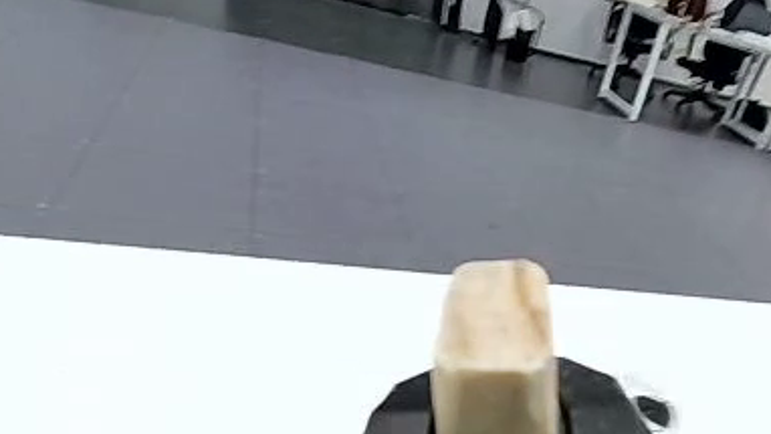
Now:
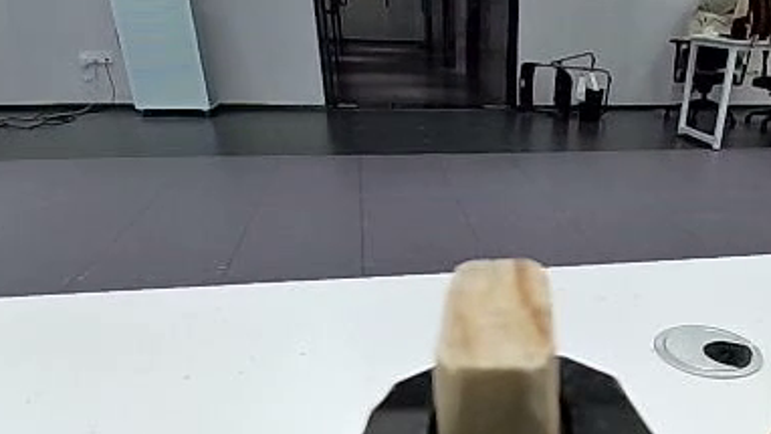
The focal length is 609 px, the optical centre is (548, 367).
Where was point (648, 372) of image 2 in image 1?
hidden
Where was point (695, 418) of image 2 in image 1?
out of view
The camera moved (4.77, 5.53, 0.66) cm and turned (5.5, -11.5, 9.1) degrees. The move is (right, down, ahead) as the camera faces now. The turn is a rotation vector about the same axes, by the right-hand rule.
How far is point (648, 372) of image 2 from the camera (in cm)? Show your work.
In image 1: hidden, so can't triangulate
Depth ≈ 31.7 cm
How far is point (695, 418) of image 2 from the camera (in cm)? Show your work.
In image 1: out of view, so can't triangulate
Depth ≈ 28.3 cm
